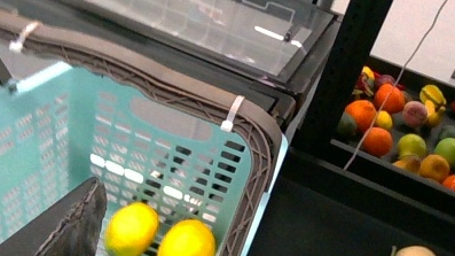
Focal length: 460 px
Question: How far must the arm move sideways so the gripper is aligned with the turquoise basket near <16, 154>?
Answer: left by 244 millimetres

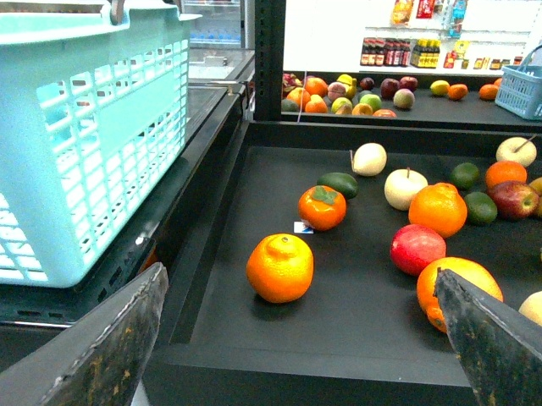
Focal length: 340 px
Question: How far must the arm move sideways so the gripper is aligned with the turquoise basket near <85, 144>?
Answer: left by 155 millimetres

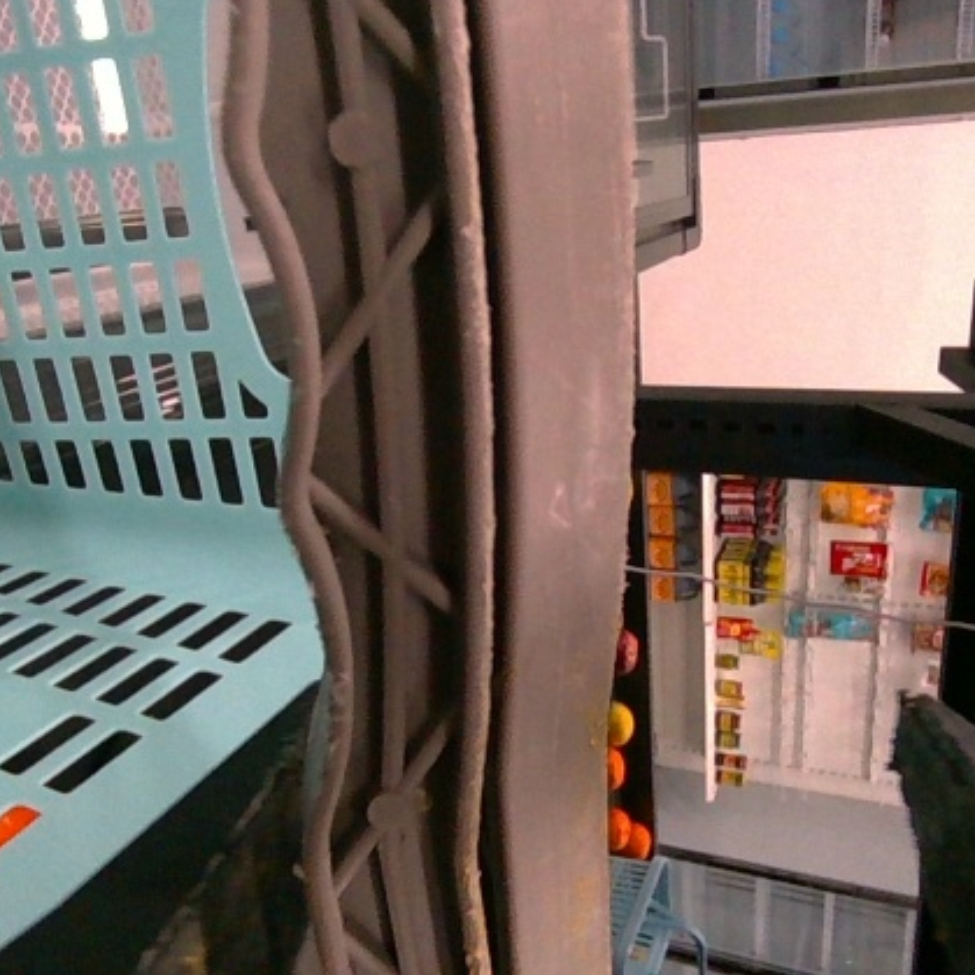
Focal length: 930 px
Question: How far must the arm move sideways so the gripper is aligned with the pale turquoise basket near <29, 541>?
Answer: left by 185 millimetres

